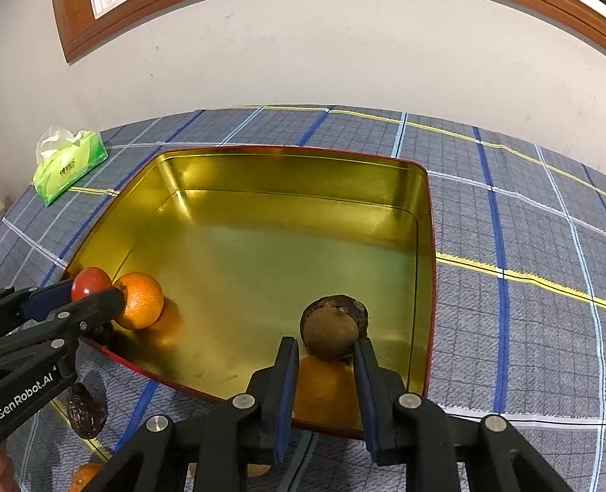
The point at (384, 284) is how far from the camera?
18.5 centimeters

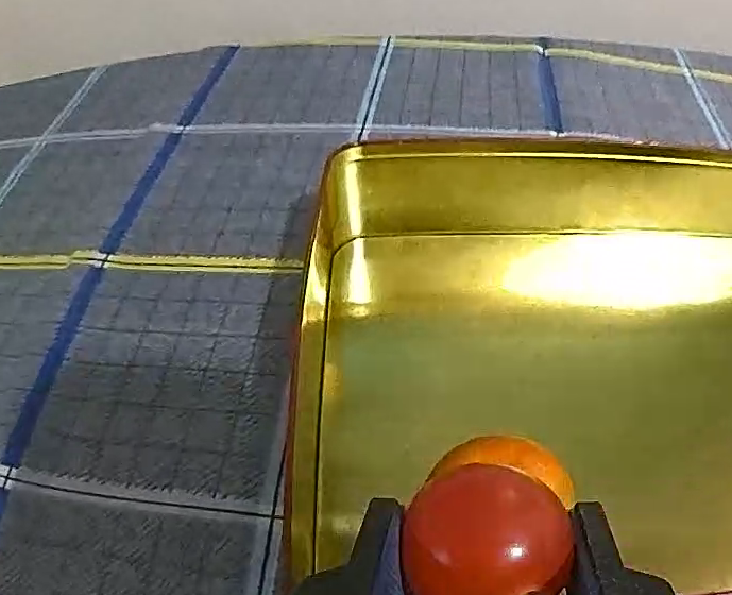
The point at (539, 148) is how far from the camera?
24.6 centimeters

